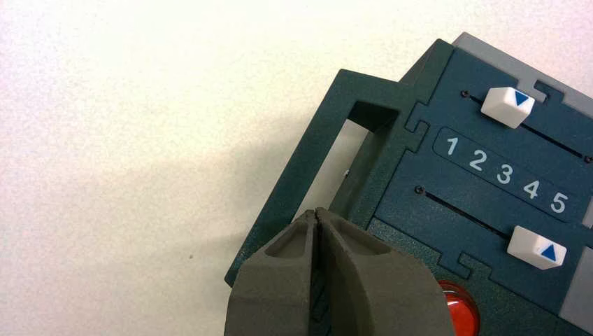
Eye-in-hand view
Operator: What's the 3D distance pixel (149, 167) to pixel (347, 218)? Report lengths in metres.
Robot: 0.158 meters.
Operator: Give me the depth of pixel (443, 145). Report lengths in metres.
Robot: 0.146 meters.
Operator: Pick the nearer of pixel (583, 153) and pixel (149, 167).
Robot: Pixel (583, 153).
Operator: Of the two, pixel (347, 218) and pixel (270, 66), which is closest to the camera?
Robot: Pixel (347, 218).
Operator: So how far away from us is pixel (349, 136) in this picture? Report lengths in metres.
Robot: 0.234 meters.
Operator: does the camera sit more than 0.15 meters from pixel (99, 199)
Robot: Yep.
